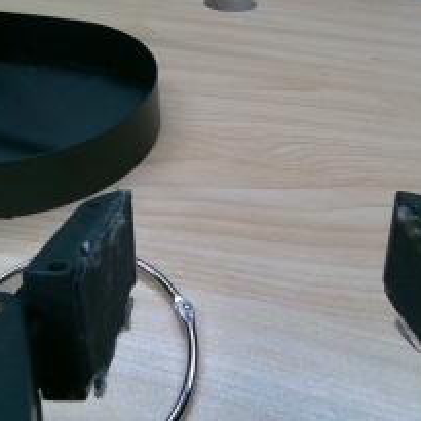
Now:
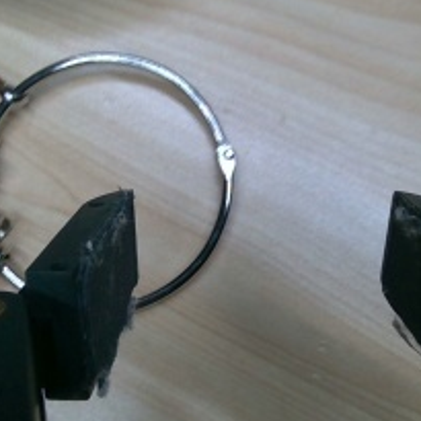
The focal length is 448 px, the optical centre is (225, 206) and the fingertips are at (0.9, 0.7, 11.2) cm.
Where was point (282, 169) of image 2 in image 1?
[236, 312]
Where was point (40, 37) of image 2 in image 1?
[4, 252]
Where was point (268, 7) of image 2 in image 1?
[195, 198]
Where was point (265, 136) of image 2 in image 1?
[215, 289]
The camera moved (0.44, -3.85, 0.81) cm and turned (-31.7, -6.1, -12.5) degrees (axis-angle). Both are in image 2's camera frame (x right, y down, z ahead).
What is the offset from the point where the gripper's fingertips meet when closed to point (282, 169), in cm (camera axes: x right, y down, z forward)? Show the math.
Match in image 1: (236, 312)
Lens distortion: small
Without the rotation = (236, 312) rotated by (31.7, 6.1, 12.5) degrees = (290, 64)
Disparity in y = 64 - 169 = -105 px
Pixels from centre = 64 - 206 = -142 px
Depth = (focal length * move down - pixels from centre * move ahead) / disparity = (448 * (-3.85) - (-142) * 0.81) / (-105) = (-1724.8 - (-115.02)) / (-105) = -1609.78 / (-105) = 15.3 cm
Right of the camera = (x - centre x) * depth / focal length = (282 - 225) * 15.3 / 448 = 1.9 cm
Down from the camera = (y - centre y) * depth / focal length = (169 - 206) * 15.3 / 448 = -1.3 cm
Offset = (right, down, depth) - fingertips = (1.9, -1.3, 15.3) - (0.9, 0.7, 11.2) = (1.0, -2.0, 4.1) cm
Is that point where the fingertips would close? no
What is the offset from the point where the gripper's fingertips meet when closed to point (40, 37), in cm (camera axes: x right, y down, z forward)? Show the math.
Match in image 1: (4, 252)
Lens distortion: small
Without the rotation = (4, 252) rotated by (31.7, 6.1, 12.5) degrees = (60, -56)
Disparity in y = -56 - 37 = -93 px
Pixels from centre = -56 - 206 = -262 px
Depth = (focal length * move down - pixels from centre * move ahead) / disparity = (448 * (-3.85) - (-262) * 0.81) / (-93) = (-1724.8 - (-212.22)) / (-93) = -1512.58 / (-93) = 16.3 cm
Right of the camera = (x - centre x) * depth / focal length = (40 - 225) * 16.3 / 448 = -6.7 cm
Down from the camera = (y - centre y) * depth / focal length = (37 - 206) * 16.3 / 448 = -6.1 cm
Offset = (right, down, depth) - fingertips = (-6.7, -6.1, 16.3) - (0.9, 0.7, 11.2) = (-7.6, -6.8, 5.1) cm
Is that point where the fingertips would close? no
